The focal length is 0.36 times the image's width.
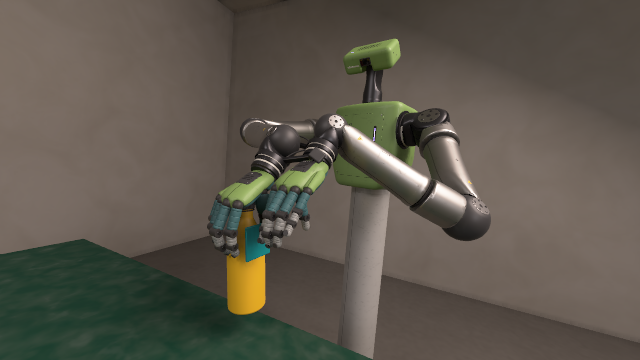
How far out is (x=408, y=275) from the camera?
8.060 feet

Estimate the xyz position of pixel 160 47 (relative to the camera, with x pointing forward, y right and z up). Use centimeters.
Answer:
(252.7, -163.0, 135.4)

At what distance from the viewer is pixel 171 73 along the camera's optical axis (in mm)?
2654

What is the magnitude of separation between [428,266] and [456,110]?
1479mm

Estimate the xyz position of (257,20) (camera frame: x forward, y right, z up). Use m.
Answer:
(3.153, -0.797, 2.035)

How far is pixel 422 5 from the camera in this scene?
2.328 metres

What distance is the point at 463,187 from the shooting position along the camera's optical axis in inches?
20.92

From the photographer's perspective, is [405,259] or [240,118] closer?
[405,259]

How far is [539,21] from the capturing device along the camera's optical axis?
1968mm

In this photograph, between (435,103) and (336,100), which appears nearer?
(435,103)

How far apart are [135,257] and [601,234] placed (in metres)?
4.041

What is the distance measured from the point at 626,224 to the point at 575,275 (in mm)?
499

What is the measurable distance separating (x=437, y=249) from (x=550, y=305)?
0.896 m

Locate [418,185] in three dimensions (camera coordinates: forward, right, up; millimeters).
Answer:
(475, 189, -11)

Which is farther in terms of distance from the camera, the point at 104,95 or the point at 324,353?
the point at 104,95

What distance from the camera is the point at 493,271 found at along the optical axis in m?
2.151

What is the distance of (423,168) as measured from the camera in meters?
2.367

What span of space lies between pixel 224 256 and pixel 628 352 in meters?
3.309

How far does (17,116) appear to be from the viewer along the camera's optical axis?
68.01 inches

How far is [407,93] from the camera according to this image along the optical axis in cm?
240.8

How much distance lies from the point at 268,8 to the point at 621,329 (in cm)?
449.9

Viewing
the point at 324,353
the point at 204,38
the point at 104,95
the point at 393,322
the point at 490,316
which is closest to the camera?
the point at 324,353

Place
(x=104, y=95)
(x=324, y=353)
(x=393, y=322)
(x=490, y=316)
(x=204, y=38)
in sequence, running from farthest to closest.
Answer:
(x=204, y=38) > (x=104, y=95) > (x=490, y=316) > (x=393, y=322) > (x=324, y=353)
